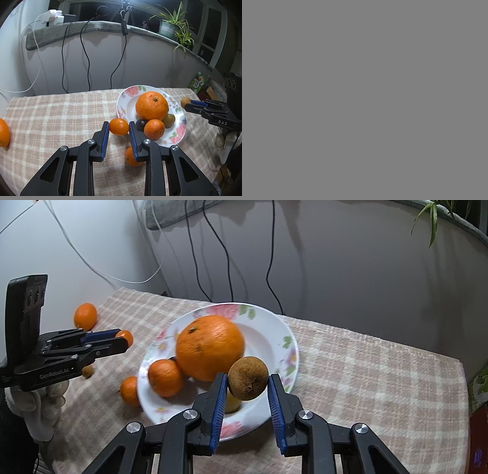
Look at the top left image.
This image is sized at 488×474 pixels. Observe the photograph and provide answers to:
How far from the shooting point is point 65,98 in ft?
0.698

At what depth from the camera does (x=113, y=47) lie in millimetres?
339

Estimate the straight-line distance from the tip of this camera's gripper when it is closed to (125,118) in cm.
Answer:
5.0

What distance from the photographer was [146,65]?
44.7cm

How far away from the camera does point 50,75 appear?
12.82 inches

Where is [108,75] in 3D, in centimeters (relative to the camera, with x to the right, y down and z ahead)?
(-5.3, -12.1, 43.1)

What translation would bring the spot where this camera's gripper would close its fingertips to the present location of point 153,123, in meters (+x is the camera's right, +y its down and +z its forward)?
(0.057, 0.005, 0.016)

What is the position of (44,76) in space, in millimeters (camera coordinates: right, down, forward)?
(-347, -109, 320)

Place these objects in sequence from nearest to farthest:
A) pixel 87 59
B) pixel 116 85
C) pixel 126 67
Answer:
pixel 87 59
pixel 126 67
pixel 116 85

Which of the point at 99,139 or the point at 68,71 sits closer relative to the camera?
the point at 99,139

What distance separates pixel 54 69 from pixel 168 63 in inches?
23.68

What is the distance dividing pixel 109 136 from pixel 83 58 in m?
0.321

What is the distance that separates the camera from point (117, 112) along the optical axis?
0.172 m

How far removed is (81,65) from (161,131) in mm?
376

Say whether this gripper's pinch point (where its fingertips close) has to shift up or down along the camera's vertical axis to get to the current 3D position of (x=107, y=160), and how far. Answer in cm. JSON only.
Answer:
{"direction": "down", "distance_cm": 6.9}

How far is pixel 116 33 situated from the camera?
0.295 m

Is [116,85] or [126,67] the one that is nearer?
[126,67]

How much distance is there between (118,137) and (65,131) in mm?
107

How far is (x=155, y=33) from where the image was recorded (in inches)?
12.67

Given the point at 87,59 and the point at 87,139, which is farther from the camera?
the point at 87,59

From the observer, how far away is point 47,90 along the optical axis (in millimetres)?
369

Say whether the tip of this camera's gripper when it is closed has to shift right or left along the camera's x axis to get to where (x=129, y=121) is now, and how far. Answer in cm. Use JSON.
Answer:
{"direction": "right", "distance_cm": 2.0}

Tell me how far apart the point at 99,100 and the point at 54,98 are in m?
0.125

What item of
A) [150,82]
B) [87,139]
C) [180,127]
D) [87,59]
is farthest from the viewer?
[150,82]

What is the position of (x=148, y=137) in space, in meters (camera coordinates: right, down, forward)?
(0.051, 0.065, 0.149)

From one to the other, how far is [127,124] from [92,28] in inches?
12.95

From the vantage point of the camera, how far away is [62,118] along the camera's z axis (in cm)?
17.2
